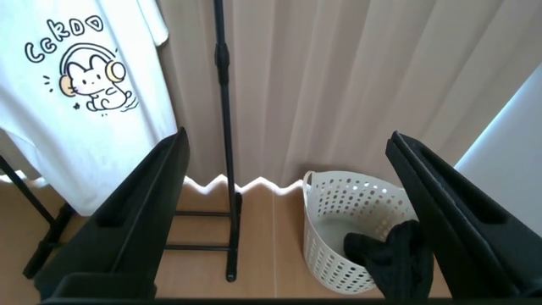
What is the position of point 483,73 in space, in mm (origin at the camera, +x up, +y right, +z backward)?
(281, 746, -962)

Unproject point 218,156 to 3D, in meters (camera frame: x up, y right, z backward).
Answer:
(-0.013, -0.242, -1.286)

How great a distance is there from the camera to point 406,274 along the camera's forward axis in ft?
2.572

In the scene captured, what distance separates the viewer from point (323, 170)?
4.350 ft

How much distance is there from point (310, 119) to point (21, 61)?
0.867 m

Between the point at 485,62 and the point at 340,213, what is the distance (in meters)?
0.781

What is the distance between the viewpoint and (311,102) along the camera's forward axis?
1041mm

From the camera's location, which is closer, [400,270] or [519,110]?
[400,270]

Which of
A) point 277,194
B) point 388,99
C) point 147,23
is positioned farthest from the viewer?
point 277,194

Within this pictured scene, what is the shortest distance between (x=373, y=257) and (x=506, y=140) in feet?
2.426

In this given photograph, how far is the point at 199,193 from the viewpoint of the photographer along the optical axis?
53.61 inches

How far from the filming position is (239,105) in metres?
1.010

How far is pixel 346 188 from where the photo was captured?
114.0 centimetres

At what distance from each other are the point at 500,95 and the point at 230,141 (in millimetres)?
1016

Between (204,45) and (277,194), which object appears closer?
(204,45)

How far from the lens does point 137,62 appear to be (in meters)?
0.784

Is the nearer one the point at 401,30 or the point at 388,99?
the point at 401,30

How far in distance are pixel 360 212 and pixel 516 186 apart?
1.845 feet

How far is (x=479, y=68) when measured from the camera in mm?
947

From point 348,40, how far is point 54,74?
79.6 cm

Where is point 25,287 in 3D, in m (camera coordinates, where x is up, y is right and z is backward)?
(-0.490, -0.894, -1.003)

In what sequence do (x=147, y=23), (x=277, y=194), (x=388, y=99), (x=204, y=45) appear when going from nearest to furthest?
(x=147, y=23)
(x=204, y=45)
(x=388, y=99)
(x=277, y=194)

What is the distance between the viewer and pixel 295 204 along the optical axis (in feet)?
4.483
